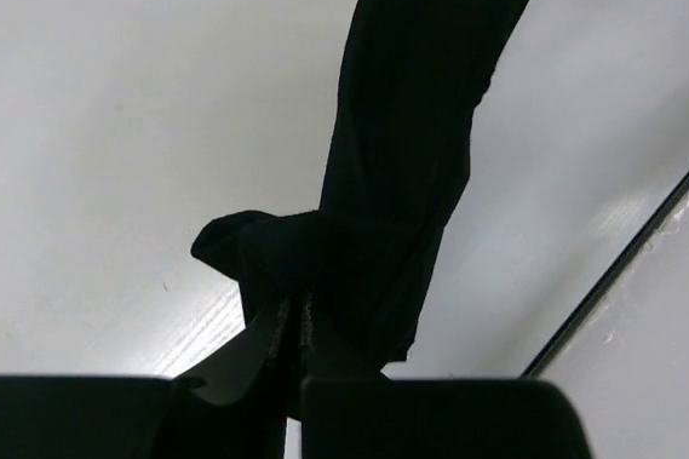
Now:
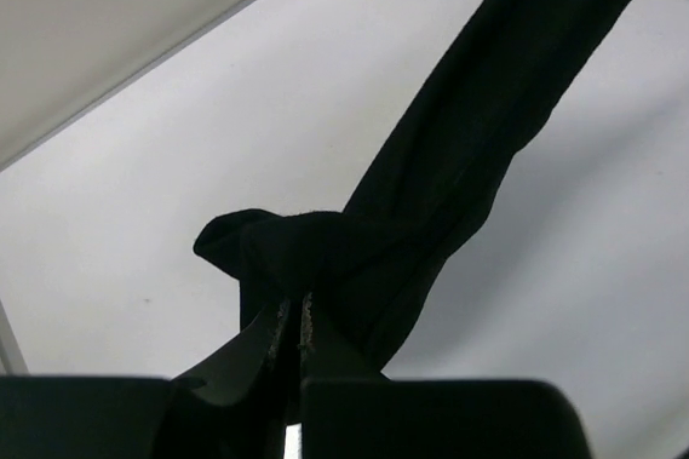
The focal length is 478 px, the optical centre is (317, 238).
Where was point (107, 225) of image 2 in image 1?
out of view
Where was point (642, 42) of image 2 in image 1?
out of view
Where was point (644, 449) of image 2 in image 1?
[523, 336]
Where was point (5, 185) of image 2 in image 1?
out of view
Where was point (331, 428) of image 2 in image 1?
on the gripper
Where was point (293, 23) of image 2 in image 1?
out of view
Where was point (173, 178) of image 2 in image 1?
out of view
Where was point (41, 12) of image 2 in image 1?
out of view
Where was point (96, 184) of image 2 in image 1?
out of view
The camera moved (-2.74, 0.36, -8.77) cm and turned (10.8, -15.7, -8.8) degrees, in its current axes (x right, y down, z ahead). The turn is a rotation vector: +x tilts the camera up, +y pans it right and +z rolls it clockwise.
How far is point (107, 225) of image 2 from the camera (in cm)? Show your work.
Same point in image 1: out of view, so can't triangulate
Estimated depth ≈ 57.3 cm
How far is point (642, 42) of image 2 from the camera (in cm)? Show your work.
Same point in image 1: out of view, so can't triangulate
Estimated depth ≈ 53.9 cm
